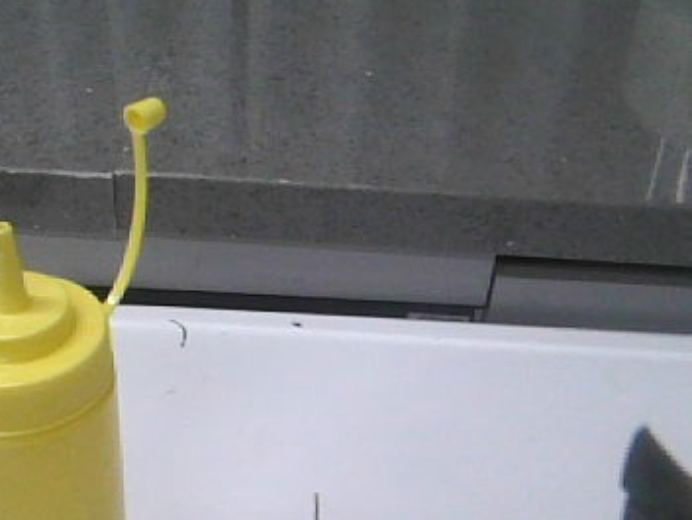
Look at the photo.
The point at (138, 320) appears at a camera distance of 58.0 centimetres.
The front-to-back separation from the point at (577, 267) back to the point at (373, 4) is 20.9 centimetres.
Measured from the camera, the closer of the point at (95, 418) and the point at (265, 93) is the point at (95, 418).
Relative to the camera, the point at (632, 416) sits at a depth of 54.4 centimetres.
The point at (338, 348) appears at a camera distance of 57.5 centimetres.
